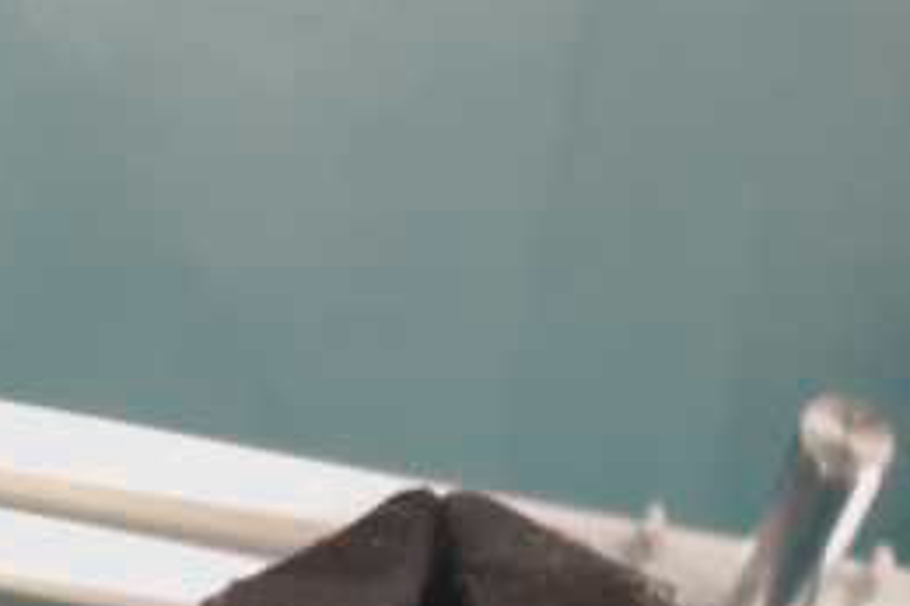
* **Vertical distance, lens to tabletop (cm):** 31.3
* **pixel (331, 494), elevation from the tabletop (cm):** 2.5
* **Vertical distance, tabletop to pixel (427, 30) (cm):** 0.0
